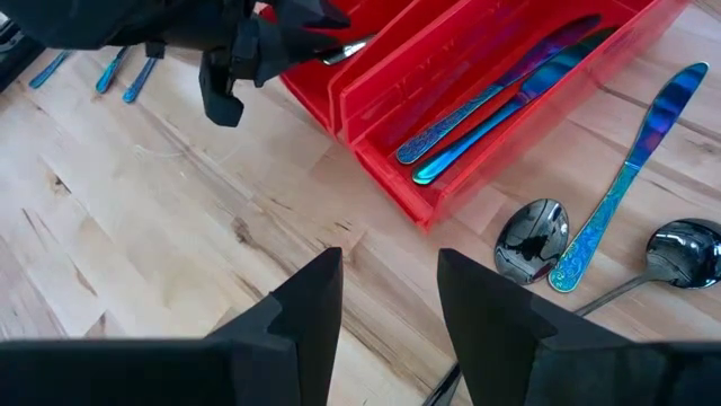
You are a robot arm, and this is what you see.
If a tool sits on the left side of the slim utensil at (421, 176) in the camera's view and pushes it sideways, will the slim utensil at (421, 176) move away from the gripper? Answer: Yes.
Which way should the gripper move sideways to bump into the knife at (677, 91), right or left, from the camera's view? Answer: Right.
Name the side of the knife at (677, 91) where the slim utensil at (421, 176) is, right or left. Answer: Left.
